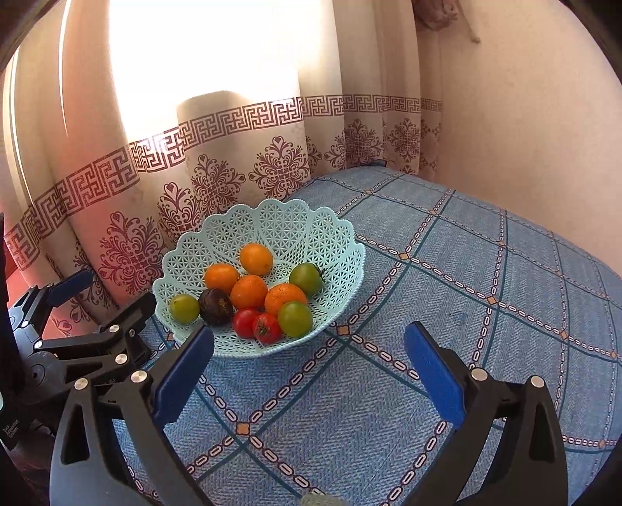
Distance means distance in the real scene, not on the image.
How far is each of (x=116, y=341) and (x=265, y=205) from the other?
9.71 inches

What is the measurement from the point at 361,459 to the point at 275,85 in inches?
20.02

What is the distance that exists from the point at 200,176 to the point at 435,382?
0.433 m

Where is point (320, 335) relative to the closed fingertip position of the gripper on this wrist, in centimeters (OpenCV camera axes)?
(1.1, 3.6, 8.7)

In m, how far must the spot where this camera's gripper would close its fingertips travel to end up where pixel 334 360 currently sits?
0.087

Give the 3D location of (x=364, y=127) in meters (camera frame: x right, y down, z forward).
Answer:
(0.145, -0.336, 0.549)

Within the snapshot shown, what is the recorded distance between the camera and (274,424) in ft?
0.499

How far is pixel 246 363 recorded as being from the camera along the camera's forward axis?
0.197 metres

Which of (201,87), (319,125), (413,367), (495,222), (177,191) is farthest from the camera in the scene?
(319,125)

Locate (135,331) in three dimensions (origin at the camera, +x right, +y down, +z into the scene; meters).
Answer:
(-0.107, 0.046, 0.116)

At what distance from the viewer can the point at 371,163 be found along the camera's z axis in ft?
1.847

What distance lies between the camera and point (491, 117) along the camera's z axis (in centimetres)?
62.8

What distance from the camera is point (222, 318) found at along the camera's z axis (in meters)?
0.214

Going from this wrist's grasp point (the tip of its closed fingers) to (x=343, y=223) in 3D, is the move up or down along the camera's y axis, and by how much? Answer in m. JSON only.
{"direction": "up", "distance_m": 0.074}

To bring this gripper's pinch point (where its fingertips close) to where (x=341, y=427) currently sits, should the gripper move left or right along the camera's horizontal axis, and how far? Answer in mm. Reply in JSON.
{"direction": "right", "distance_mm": 24}

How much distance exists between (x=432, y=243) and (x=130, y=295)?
43.3cm

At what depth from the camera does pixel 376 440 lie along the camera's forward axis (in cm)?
13.8

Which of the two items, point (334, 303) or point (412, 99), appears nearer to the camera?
point (334, 303)

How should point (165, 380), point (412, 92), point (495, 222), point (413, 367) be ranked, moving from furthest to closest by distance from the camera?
1. point (412, 92)
2. point (495, 222)
3. point (413, 367)
4. point (165, 380)

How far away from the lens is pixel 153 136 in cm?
22.4

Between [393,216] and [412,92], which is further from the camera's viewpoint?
[412,92]

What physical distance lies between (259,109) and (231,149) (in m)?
0.094

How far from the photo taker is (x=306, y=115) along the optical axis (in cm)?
46.5

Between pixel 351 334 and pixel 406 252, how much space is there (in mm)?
139

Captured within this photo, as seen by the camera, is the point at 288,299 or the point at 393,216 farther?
the point at 393,216

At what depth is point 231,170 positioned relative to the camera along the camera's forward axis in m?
0.431

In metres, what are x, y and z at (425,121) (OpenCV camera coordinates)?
(0.498, -0.574, 0.813)
